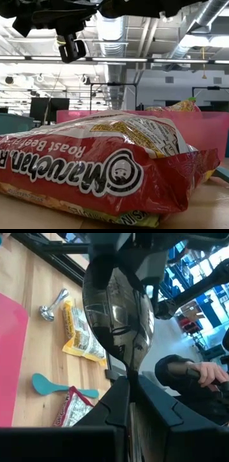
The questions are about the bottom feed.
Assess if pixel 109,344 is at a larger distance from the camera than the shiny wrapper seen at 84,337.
No.
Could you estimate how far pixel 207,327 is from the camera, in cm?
~462 cm.
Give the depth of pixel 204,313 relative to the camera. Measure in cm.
~470 cm.
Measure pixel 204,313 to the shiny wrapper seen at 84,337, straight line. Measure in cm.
~479 cm.
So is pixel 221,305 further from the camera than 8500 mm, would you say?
No.
